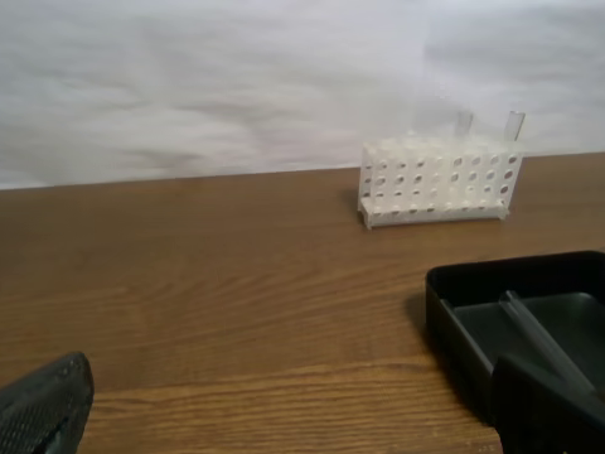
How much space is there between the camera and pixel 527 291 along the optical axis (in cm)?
37.8

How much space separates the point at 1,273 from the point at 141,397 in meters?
0.250

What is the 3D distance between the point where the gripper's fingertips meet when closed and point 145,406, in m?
0.233

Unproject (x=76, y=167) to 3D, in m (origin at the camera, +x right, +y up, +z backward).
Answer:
(-0.337, 0.089, -0.594)

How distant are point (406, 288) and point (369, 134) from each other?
1.015 feet

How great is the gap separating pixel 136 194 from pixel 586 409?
588mm

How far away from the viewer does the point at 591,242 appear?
0.473 m

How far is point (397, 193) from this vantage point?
485 mm

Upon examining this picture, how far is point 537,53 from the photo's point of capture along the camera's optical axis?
616 millimetres

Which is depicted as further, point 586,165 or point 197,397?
point 586,165

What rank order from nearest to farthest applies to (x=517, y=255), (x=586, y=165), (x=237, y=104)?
(x=517, y=255) < (x=237, y=104) < (x=586, y=165)

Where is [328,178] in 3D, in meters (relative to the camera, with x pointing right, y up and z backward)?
(0.039, 0.074, -0.626)

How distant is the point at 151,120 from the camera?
1.899 ft

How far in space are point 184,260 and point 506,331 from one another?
316 mm

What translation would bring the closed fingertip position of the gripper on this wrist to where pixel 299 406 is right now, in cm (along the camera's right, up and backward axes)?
(0.1, -9.0, -18.9)

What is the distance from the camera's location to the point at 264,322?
1.172ft

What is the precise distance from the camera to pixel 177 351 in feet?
1.073

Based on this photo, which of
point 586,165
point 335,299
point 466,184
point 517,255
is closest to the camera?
point 335,299

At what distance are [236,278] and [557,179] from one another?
509 mm

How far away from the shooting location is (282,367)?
12.36 inches

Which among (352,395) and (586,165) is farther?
(586,165)

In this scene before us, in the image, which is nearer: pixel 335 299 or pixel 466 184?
pixel 335 299

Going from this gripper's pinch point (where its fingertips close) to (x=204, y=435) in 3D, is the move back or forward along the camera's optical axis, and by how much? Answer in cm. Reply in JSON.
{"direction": "forward", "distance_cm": 16.9}

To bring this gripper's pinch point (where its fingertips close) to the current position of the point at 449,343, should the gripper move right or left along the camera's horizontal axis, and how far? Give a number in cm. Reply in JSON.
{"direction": "right", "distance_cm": 11.6}

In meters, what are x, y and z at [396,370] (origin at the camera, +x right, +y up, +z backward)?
(0.071, -0.109, -0.314)

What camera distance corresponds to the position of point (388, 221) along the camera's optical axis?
50.1cm

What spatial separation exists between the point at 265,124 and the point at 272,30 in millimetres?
126
